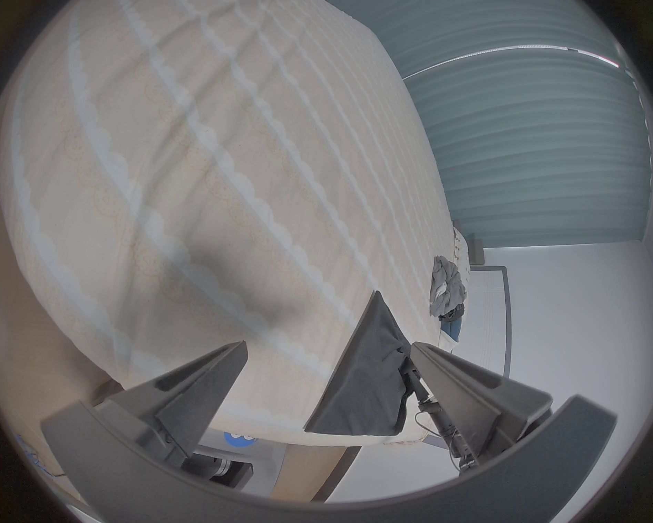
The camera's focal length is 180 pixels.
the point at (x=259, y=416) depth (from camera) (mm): 136
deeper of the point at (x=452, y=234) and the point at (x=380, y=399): point at (x=452, y=234)
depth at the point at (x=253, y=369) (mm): 137
